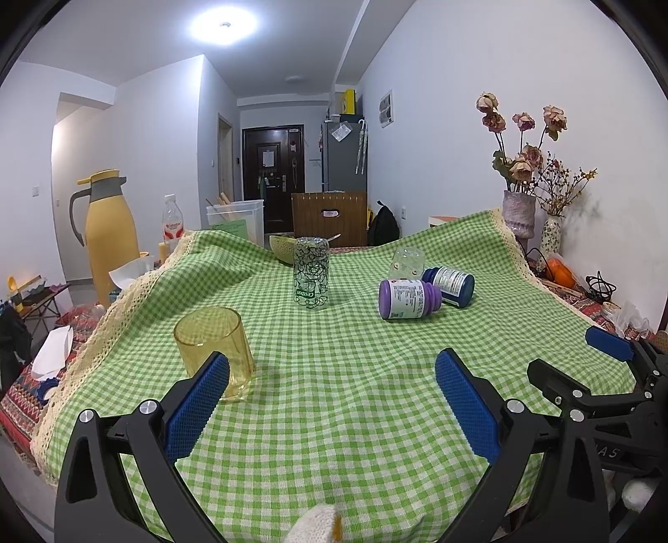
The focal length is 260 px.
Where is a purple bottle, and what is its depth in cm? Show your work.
Position in the image: (402, 298)
Edges: (410, 280), (410, 318)
Span in the image = 318 − 280 = 38 px
Actual span ≈ 6.1 cm
Depth = focal length × actual span / span in the image = 260 × 6.1 / 38 = 41.7 cm
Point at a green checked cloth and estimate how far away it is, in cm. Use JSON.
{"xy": [346, 419], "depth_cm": 21.9}
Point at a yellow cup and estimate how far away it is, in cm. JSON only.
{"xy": [207, 331], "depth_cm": 26.7}
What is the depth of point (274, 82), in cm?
312.1
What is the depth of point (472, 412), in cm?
7.3
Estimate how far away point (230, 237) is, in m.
0.64
